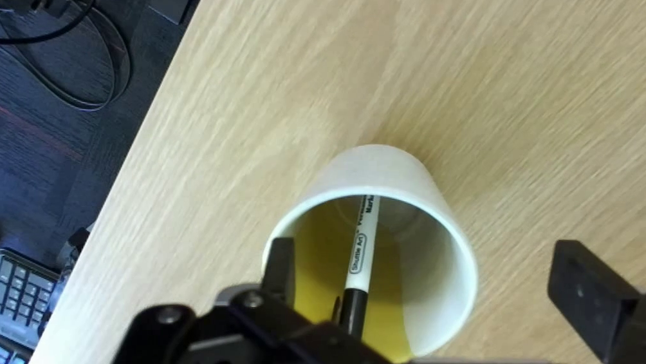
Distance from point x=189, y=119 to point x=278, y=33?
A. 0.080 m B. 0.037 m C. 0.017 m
A
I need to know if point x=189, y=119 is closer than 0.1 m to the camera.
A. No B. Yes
A
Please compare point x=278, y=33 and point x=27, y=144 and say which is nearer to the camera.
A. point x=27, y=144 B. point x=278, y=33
B
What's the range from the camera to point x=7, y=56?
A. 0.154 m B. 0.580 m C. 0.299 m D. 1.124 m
D
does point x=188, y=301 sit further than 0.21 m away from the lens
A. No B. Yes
B
